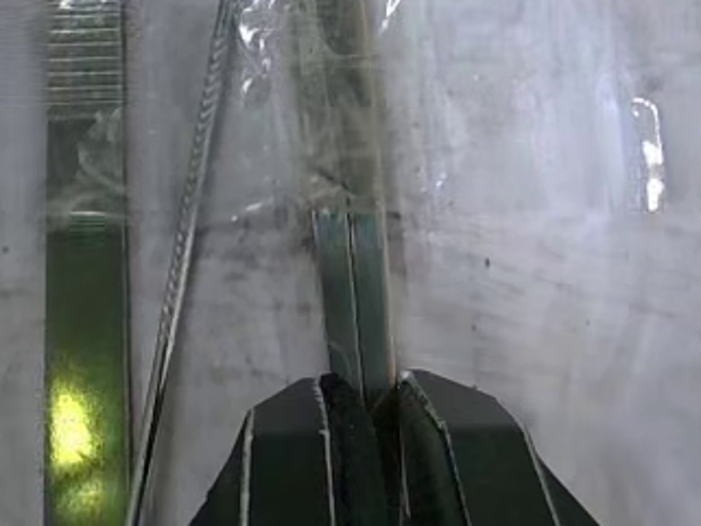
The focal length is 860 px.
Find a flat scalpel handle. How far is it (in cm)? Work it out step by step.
Location: (79, 267)
Edges: (46, 211), (127, 211)
Size in the image = 127 - 46 = 81 px
Real size ≈ 1.1 cm
Distance from the camera = focal length * real size / size in the image = 860 * 1.1 / 81 = 11.7 cm
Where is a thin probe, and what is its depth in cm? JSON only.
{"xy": [195, 197], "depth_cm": 11.6}
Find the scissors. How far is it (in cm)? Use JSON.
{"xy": [335, 158], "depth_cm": 11.5}
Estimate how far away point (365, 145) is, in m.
0.116
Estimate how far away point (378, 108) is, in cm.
11.7
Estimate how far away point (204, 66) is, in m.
0.117
